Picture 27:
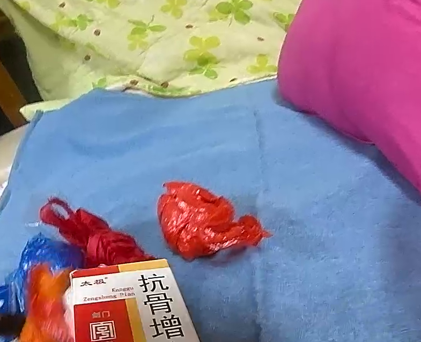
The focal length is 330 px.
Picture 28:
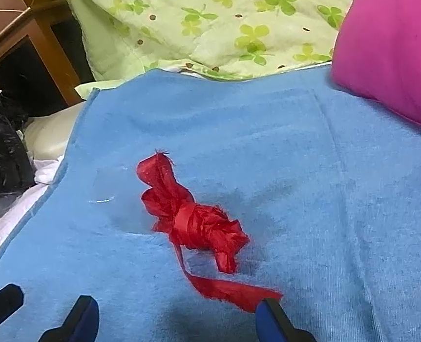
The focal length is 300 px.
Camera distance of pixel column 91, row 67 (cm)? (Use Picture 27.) about 96.1cm
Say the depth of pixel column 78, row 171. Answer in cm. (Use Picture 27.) about 55.6cm
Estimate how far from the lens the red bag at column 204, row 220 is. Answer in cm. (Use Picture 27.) about 25.6cm
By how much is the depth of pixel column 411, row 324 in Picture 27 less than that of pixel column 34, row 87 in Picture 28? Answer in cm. 74.0cm
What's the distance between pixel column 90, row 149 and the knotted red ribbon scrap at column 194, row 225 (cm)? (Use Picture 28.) about 42.7cm
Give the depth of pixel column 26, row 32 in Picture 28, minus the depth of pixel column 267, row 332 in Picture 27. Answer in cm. 58.6cm
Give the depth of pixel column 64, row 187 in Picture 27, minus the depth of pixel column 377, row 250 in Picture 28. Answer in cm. 31.7cm
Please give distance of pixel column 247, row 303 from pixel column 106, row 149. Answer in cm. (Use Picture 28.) about 45.9cm
